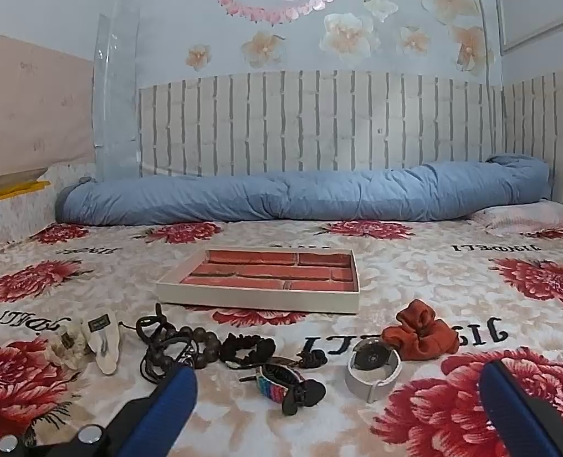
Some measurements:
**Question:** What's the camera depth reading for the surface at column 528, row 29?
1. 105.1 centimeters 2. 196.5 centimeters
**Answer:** 1

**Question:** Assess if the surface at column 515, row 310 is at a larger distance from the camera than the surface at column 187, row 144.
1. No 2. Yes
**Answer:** 1

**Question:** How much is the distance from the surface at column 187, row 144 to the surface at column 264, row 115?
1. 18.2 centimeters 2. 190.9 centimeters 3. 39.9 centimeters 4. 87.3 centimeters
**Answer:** 3

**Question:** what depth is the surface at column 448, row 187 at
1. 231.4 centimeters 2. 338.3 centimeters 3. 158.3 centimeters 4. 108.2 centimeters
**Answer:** 4

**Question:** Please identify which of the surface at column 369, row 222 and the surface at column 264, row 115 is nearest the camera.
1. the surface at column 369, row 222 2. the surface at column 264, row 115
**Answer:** 1

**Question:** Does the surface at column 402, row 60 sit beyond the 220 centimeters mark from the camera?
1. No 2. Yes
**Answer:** 1

